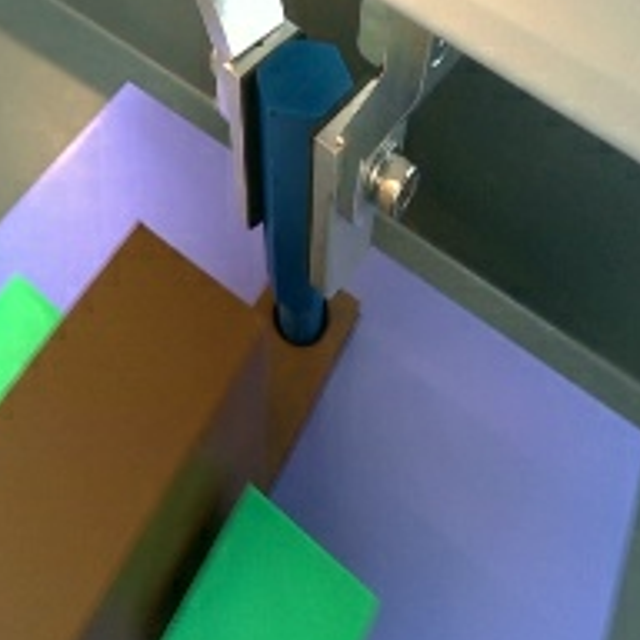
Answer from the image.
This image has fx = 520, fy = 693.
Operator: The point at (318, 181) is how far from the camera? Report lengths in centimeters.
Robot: Approx. 12.1 cm.
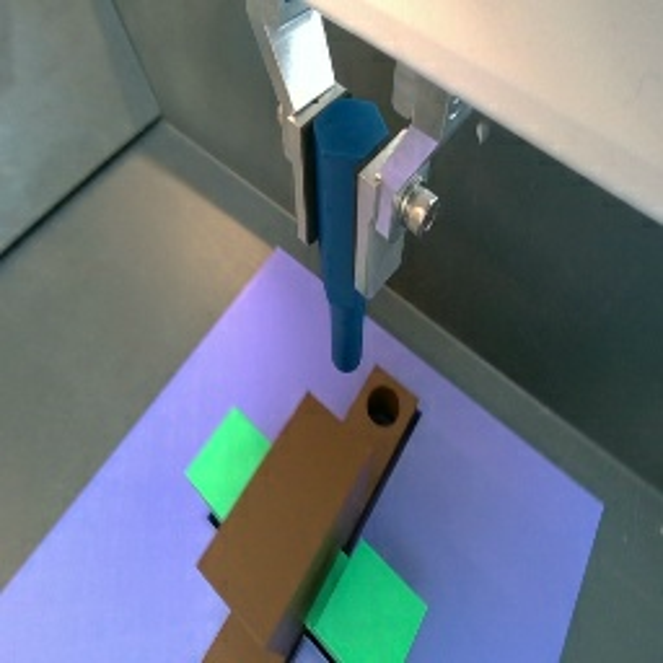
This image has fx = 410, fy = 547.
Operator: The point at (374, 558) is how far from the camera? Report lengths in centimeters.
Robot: Approx. 15.3 cm.
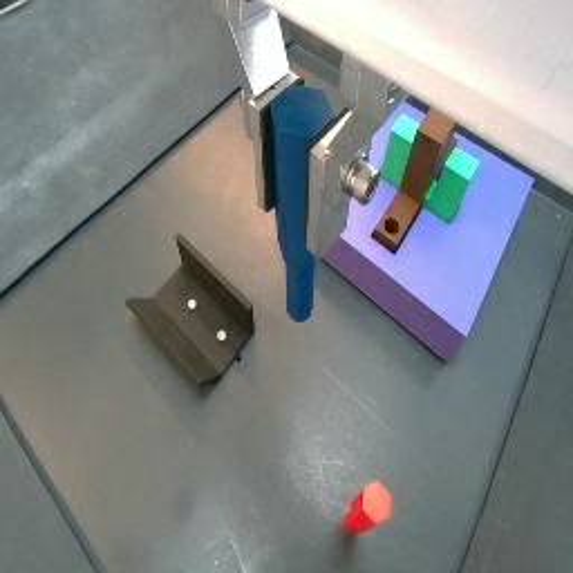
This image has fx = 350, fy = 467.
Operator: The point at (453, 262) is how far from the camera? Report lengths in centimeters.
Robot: Approx. 40.2 cm.
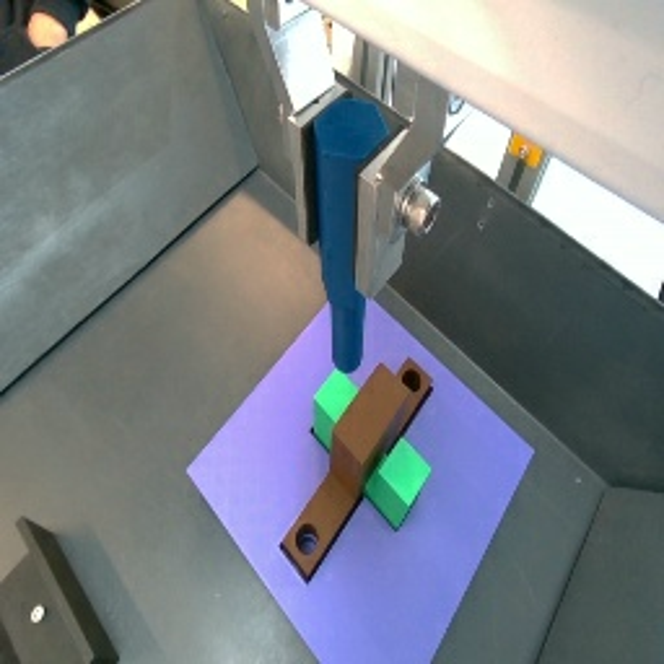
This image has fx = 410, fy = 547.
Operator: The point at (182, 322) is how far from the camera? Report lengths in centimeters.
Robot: Approx. 49.4 cm.
